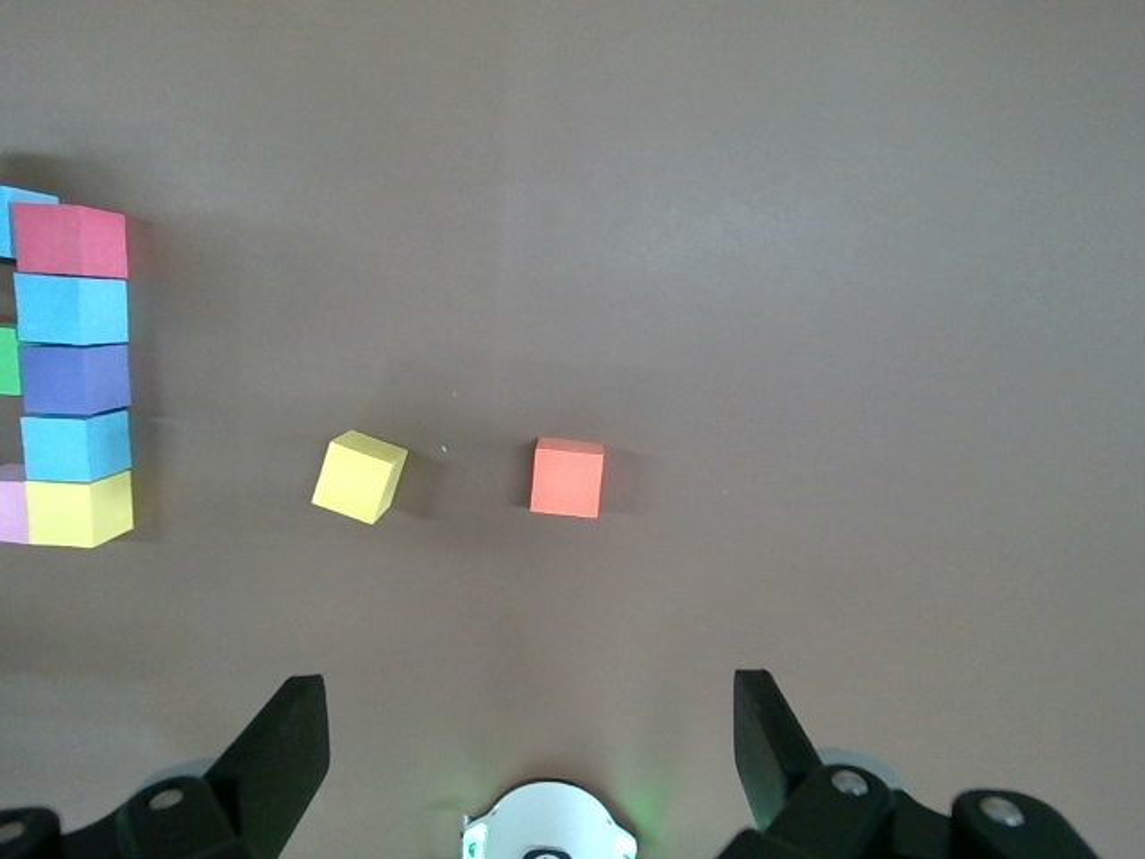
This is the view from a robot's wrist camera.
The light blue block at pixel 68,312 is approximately 0.06 m in width.
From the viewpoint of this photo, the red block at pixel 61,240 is 0.59 m away.
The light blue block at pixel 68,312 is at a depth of 0.61 m.
